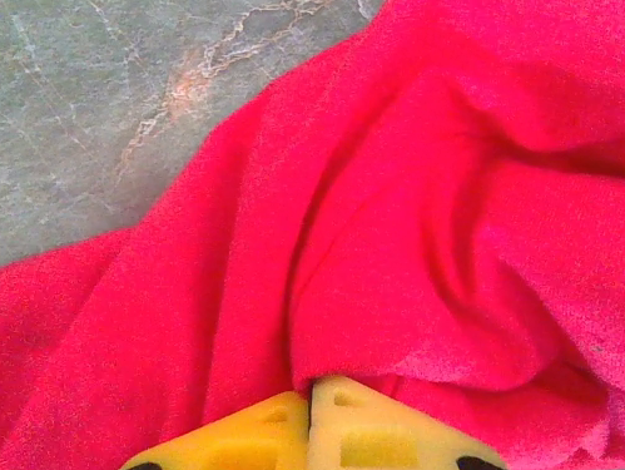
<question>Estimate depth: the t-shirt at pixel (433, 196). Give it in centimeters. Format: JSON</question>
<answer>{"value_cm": 11.2}</answer>
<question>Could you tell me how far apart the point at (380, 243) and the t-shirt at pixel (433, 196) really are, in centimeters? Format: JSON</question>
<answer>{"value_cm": 2.0}</answer>
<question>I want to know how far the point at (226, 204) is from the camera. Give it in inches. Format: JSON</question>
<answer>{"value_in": 4.4}</answer>
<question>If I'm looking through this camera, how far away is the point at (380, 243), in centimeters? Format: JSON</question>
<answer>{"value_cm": 10.2}</answer>
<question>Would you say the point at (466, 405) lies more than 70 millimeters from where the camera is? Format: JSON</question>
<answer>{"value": true}</answer>
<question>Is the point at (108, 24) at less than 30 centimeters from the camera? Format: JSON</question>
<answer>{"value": true}</answer>
